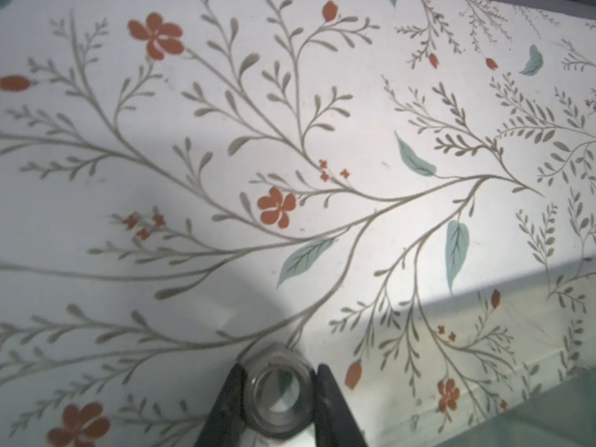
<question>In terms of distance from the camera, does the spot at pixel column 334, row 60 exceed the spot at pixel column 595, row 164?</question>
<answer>nope</answer>
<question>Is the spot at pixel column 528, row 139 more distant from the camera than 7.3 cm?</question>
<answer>yep</answer>
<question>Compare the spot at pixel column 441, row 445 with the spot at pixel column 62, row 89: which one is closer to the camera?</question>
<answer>the spot at pixel column 62, row 89</answer>
